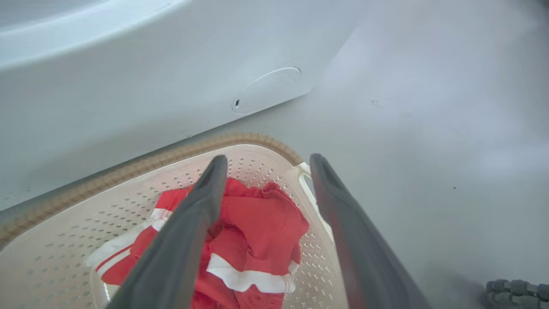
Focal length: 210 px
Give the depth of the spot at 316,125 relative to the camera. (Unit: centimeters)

around 40.9 cm

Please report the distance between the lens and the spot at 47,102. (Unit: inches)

around 6.2 in

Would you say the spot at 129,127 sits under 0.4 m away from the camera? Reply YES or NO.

YES

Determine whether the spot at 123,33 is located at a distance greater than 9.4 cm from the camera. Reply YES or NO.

YES

